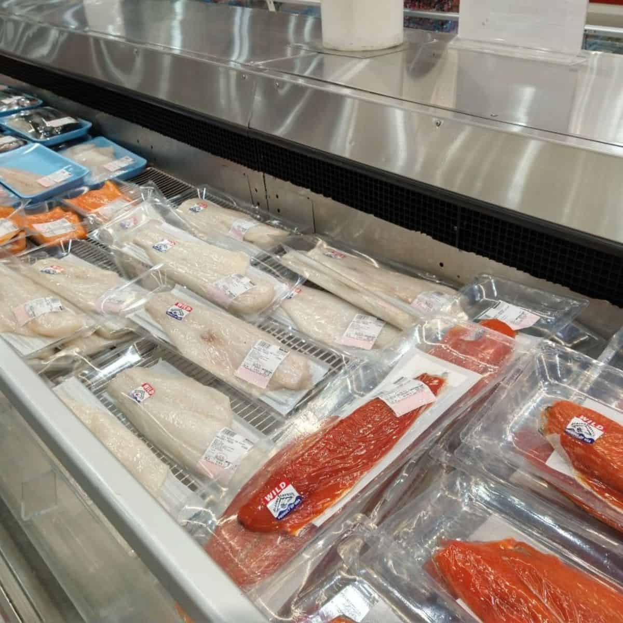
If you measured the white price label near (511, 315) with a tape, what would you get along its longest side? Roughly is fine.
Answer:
0.1 m
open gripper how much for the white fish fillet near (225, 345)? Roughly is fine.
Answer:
0.1 m
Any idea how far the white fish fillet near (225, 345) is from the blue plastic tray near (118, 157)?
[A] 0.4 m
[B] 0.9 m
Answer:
B
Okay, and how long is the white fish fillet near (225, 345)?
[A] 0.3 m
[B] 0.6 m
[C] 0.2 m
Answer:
A
